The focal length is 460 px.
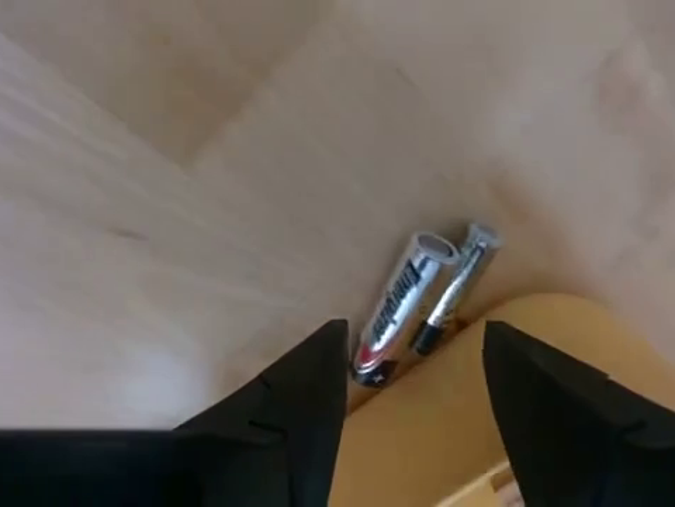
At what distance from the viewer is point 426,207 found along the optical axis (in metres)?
0.116

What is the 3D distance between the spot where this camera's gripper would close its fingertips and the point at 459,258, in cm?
2.4

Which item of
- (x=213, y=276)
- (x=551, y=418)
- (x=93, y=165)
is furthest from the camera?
(x=213, y=276)

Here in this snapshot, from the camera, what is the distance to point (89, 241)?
0.112 m

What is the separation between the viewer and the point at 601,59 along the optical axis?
99mm

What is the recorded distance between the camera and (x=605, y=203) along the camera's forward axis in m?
0.122

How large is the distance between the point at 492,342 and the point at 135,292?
90 millimetres

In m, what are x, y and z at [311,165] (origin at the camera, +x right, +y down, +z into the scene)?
(-0.006, -0.020, 0.106)

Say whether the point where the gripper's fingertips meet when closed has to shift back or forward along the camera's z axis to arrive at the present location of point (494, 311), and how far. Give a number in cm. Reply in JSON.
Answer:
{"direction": "forward", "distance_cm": 2.7}

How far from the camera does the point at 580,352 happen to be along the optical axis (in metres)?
0.111

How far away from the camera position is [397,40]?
9.2 centimetres

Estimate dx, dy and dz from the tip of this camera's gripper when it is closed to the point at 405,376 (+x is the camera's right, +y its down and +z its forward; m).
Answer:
(0.002, 0.020, 0.034)

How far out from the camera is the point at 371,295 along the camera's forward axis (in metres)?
0.132

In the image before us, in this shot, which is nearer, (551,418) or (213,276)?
(551,418)

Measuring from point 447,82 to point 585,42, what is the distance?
0.106 feet

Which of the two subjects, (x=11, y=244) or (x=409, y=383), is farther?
(x=409, y=383)

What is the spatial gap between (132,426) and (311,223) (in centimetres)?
9.5

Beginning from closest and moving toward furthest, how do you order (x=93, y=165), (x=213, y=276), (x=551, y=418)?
(x=551, y=418) → (x=93, y=165) → (x=213, y=276)

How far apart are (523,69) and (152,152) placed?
0.274ft

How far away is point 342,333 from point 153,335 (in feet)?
0.205

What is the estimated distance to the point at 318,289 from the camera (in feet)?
0.420

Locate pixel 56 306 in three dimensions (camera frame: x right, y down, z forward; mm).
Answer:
(-71, 13, 122)

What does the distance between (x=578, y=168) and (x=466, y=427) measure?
74 millimetres

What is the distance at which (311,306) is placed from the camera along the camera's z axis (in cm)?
13.2

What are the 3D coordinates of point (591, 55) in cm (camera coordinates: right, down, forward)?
(5.8, -4.5, 9.8)

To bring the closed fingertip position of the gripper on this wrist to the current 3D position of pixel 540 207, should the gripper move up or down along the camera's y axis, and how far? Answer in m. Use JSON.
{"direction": "up", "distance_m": 0.032}
